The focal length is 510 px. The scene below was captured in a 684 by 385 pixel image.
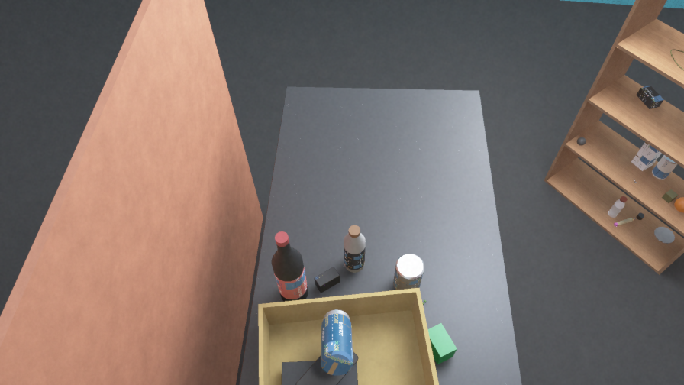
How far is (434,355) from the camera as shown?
1.278 metres

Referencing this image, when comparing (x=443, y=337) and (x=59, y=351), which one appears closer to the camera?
(x=59, y=351)

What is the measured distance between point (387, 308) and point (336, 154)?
0.563 meters

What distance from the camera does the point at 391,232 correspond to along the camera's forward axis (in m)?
1.508

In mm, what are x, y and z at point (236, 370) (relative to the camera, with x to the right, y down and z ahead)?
(-446, 749, 2166)

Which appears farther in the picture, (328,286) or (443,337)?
(328,286)

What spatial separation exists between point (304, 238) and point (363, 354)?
0.379m

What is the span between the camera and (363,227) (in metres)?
1.520

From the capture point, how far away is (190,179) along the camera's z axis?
1529mm

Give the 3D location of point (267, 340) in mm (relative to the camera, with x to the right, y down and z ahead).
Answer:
(-187, 371, 1290)

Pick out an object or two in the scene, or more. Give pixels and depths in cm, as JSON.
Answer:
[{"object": "bottle", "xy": [288, 270], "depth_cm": 122.4}, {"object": "block", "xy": [441, 344], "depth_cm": 125.4}, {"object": "can", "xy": [408, 272], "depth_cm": 131.2}, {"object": "jar", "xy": [337, 343], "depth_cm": 113.2}]

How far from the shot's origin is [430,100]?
1.813 meters

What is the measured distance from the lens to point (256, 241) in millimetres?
2506

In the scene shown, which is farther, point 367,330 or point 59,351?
point 367,330

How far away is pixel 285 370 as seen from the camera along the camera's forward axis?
1.236 metres

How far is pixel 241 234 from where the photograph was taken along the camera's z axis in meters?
2.189

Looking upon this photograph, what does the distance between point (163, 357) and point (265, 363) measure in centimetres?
33.2

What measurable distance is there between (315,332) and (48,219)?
27.97 inches
